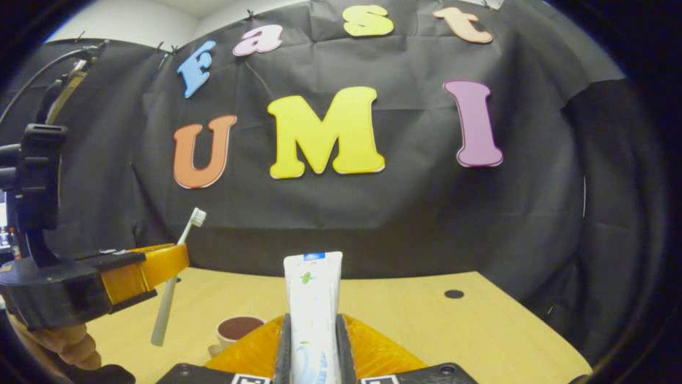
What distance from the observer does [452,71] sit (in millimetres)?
633

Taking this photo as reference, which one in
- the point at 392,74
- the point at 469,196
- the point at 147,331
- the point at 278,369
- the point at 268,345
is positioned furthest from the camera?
the point at 392,74

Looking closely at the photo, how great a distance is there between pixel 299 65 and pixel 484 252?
3.232 feet

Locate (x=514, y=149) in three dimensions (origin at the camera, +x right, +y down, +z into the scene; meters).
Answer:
(0.538, -0.164, 0.559)

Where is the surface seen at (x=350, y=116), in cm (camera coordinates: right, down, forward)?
(3.3, -27.6, 71.0)

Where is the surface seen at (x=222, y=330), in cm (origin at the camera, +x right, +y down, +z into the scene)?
(-16.9, 22.6, 24.8)

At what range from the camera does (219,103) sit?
2.687 ft

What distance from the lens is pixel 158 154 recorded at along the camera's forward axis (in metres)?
0.831

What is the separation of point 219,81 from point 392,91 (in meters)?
0.743

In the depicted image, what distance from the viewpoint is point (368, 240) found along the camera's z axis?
67.1 centimetres

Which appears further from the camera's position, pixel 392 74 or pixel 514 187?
pixel 392 74

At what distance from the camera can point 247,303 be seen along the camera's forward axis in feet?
1.606

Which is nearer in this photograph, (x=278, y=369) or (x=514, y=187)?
(x=278, y=369)

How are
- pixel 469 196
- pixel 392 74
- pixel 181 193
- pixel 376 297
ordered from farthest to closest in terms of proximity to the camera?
pixel 181 193, pixel 392 74, pixel 469 196, pixel 376 297

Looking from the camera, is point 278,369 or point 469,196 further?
point 469,196

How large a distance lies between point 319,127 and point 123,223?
108.8 cm

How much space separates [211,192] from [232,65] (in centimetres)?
67.4

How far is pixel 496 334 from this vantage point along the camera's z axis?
287 millimetres

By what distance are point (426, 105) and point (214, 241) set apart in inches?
35.26

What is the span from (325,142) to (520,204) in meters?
0.656

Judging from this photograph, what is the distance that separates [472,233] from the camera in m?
0.612

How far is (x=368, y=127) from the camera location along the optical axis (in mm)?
694

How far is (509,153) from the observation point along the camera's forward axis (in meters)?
0.564
